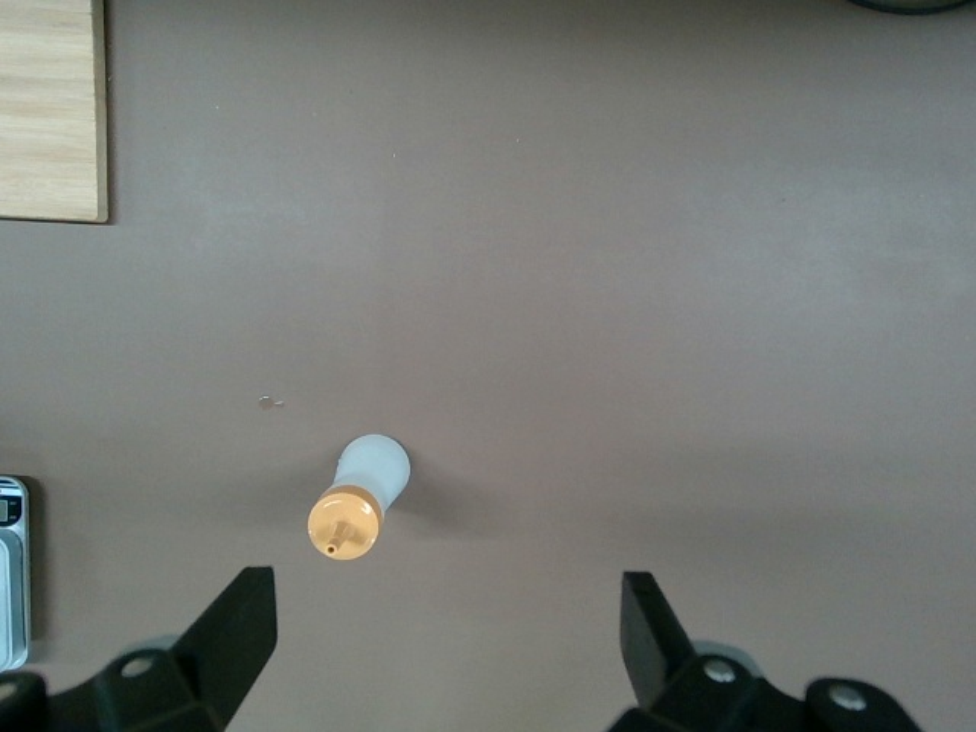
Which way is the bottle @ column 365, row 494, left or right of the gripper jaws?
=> Pretty sure it's left.
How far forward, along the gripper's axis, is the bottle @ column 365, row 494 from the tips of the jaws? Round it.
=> 0.28 meters.
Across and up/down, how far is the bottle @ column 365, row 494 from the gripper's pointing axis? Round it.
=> You'd move 0.08 meters left and 0.07 meters down.
